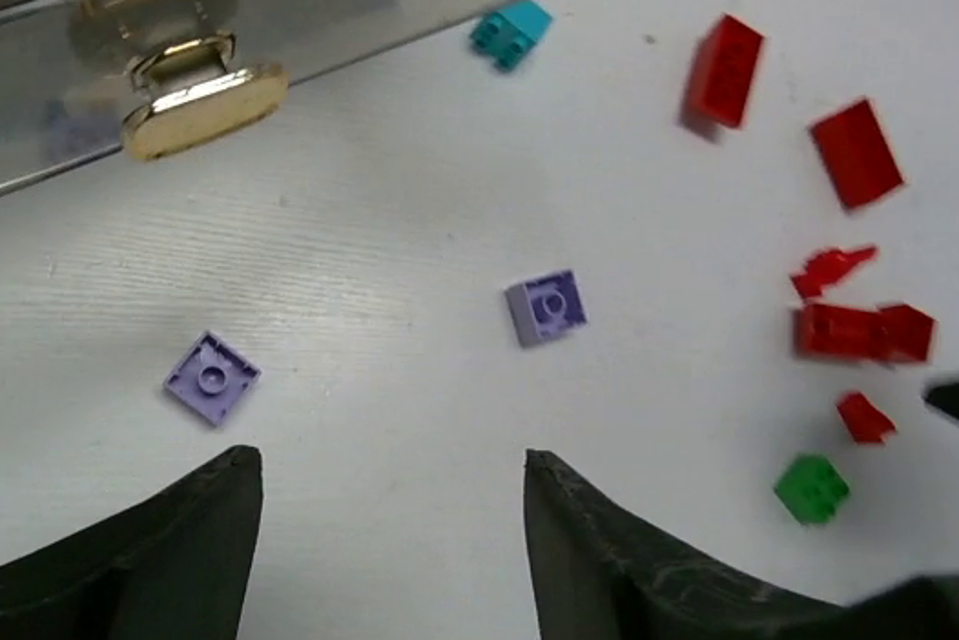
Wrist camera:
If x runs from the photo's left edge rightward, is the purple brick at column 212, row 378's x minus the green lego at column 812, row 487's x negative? yes
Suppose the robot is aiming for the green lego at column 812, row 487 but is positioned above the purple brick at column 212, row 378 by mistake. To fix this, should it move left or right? right
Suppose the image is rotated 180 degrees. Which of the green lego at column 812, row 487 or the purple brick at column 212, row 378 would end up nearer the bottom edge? the purple brick
